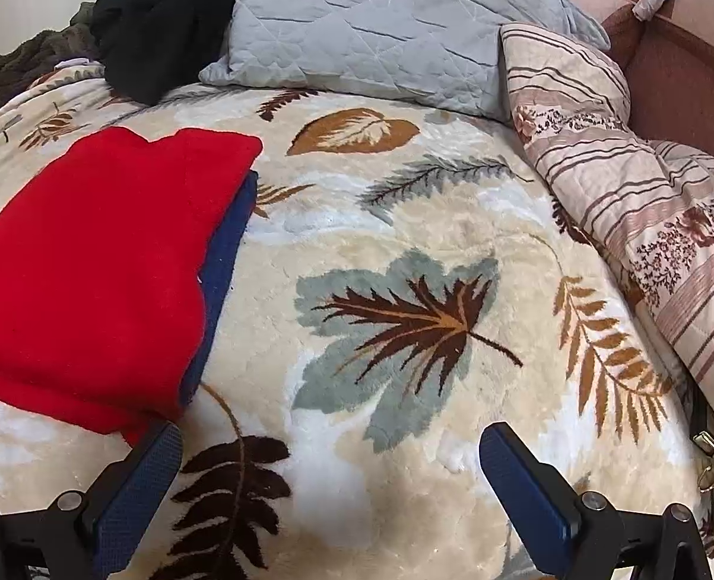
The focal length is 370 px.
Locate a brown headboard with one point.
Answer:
(707, 67)

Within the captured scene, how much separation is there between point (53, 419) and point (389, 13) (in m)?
0.593

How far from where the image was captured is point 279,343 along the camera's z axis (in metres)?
0.202

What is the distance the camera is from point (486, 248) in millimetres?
272

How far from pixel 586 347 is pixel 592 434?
67mm

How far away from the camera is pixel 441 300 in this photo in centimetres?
23.7

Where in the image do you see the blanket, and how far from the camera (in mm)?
(410, 298), 234 mm

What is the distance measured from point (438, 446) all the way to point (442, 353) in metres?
0.057

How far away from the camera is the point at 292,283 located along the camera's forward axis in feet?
0.761

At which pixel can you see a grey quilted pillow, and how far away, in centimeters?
[380,19], 41.9 centimeters

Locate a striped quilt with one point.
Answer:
(677, 221)

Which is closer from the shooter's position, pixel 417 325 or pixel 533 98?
pixel 417 325

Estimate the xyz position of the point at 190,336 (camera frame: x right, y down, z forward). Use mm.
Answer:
(-78, 21, 158)

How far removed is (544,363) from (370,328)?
116mm

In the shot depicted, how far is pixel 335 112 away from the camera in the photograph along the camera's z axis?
42.8cm

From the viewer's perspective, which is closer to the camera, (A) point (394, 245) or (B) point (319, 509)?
(B) point (319, 509)

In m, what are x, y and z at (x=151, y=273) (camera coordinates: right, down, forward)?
(-0.106, -0.010, 0.168)

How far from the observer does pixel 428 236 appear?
283 millimetres

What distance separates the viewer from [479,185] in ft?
1.104

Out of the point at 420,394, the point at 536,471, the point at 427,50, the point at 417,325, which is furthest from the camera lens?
the point at 427,50

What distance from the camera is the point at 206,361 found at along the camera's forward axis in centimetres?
18.8
